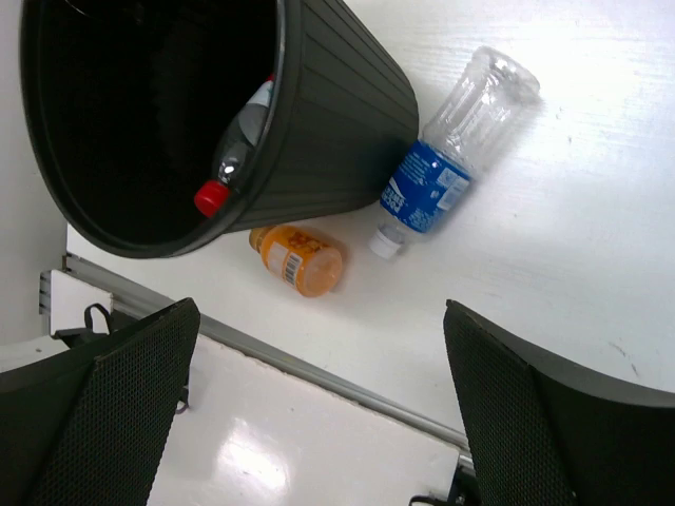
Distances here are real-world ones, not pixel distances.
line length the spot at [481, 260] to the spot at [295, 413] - 31.5 centimetres
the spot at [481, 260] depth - 41.3 centimetres
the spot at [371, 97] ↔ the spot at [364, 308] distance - 25.2 centimetres
